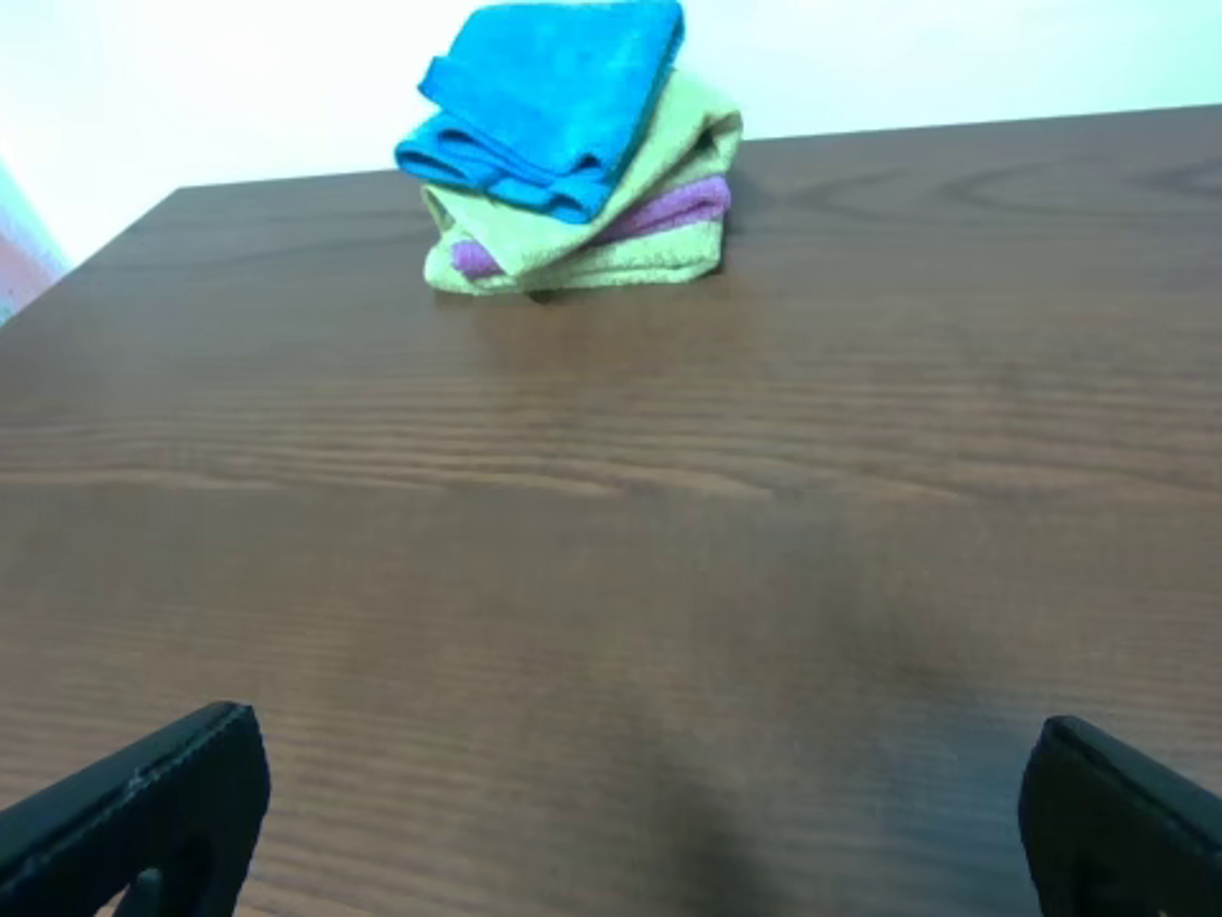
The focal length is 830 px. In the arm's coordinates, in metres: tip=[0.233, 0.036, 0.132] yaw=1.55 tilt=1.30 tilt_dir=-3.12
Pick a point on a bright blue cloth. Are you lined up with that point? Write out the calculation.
Bright blue cloth: pixel (543, 85)
Spot straight below the gripper: below the image
Offset right in the image ≈ -0.057 m
Offset up in the image ≈ 0.402 m
Image right, in the arm's axes = (cos(yaw), sin(yaw)) = (cos(1.55), sin(1.55)) = (0.021, 1.000)
Image up, in the arm's axes = (-sin(yaw), cos(yaw)) = (-1.000, 0.021)
Move = offset right · image right + offset up · image up = -0.057 · (0.021, 1.000) + 0.402 · (-1.000, 0.021) = (-0.403, -0.049) m
New position = tip + move = (0.233, 0.036) + (-0.403, -0.049) = (-0.170, -0.013) m
Distance to move = √((-0.403)² + (-0.049)²) = 0.406 m
Lined up (within 0.02 m)? 0.406 ≥ 0.02, so no
